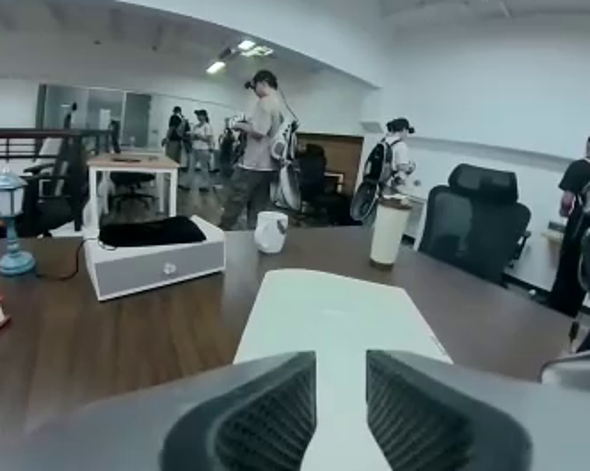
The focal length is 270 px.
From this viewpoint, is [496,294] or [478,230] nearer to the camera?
[496,294]

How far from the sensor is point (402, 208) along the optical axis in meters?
0.61

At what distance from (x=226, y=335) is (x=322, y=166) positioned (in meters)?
3.46

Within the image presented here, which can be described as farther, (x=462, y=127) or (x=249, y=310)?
(x=462, y=127)

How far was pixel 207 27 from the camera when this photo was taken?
2223 mm

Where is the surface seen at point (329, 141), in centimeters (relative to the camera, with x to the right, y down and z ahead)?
(56.3, -159.7, 432.2)

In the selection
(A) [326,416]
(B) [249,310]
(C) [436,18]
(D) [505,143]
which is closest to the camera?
(A) [326,416]

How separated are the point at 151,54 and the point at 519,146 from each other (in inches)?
241.88

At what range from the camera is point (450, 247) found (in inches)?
45.37

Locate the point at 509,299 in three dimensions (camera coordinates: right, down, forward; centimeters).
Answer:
(51.8, 16.8, 52.7)

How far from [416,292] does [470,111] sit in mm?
2866

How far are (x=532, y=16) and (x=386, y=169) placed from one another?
7.810 feet

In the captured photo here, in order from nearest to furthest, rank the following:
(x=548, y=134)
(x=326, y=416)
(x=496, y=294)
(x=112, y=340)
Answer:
1. (x=326, y=416)
2. (x=112, y=340)
3. (x=496, y=294)
4. (x=548, y=134)

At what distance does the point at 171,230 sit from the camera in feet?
1.66

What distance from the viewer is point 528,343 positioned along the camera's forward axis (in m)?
0.36

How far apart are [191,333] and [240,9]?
9.757ft

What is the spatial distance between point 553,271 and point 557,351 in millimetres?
2576

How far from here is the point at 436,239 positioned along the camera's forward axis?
47.42 inches

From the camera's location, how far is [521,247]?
2.07 meters

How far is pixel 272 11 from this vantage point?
228.7cm

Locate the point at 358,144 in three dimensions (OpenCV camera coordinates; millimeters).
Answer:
(944, -1390, 3854)

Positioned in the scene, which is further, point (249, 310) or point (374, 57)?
point (374, 57)

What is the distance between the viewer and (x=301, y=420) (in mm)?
101
